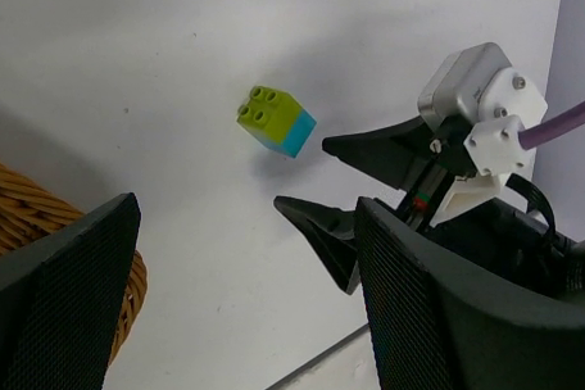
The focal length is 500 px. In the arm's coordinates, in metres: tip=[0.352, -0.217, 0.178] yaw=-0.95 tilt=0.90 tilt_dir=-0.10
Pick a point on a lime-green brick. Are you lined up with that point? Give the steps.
Lime-green brick: pixel (270, 113)
Spot straight below the gripper: (59, 114)
Error right in the picture ≈ 0.129 m
Error up in the picture ≈ -0.011 m
Picture right, in the arm's axes = (cos(yaw), sin(yaw)) = (cos(-0.95), sin(-0.95)) = (0.582, -0.813)
Picture up, in the arm's axes = (-sin(yaw), cos(yaw)) = (0.813, 0.582)
Move = error right · picture right + error up · picture up = 0.129 · (0.582, -0.813) + (-0.011) · (0.813, 0.582) = (0.066, -0.111) m
Goal = tip + move = (0.352, -0.217) + (0.066, -0.111) = (0.418, -0.328) m
Distance to move = √(0.066² + (-0.111)²) = 0.129 m
Lined up (within 0.02 m)? 0.129 ≥ 0.02, so no
